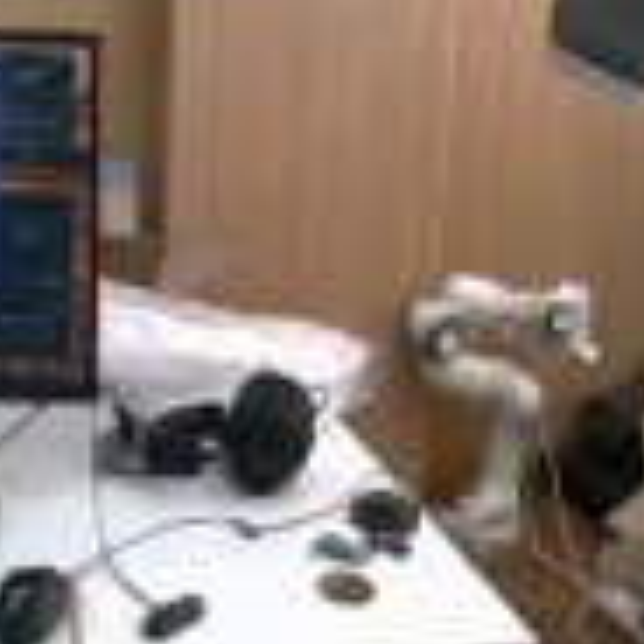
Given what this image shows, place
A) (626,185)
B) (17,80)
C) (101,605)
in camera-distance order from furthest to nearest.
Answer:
(626,185) > (17,80) > (101,605)

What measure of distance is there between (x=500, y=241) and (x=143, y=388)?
6.783 feet

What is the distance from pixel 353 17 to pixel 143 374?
1.755 meters

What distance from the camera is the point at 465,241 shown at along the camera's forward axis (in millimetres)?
3046

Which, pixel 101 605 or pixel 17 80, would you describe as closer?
pixel 101 605

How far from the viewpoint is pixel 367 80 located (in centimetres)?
280.5

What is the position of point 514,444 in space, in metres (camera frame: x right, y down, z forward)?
(0.541, 0.262, 2.880)

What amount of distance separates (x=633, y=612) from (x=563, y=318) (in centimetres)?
81.8

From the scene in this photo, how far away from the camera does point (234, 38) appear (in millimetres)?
2631

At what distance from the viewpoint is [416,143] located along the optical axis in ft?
9.514

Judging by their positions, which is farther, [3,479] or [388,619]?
[3,479]

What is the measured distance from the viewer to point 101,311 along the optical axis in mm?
1168

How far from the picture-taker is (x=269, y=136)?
271.1 cm

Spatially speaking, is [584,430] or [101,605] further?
[584,430]

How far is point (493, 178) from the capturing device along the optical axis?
10.005 ft

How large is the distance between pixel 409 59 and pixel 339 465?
1773 mm

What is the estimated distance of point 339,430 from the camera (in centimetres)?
135.0

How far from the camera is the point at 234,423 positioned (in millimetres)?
1146

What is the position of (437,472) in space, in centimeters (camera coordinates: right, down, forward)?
(35.1, 35.4, 311.8)

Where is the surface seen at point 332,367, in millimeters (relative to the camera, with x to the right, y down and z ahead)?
(11, 45, 1305)

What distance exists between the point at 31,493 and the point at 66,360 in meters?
0.122

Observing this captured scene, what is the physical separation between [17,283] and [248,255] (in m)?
1.682

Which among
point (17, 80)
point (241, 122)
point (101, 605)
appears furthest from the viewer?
point (241, 122)
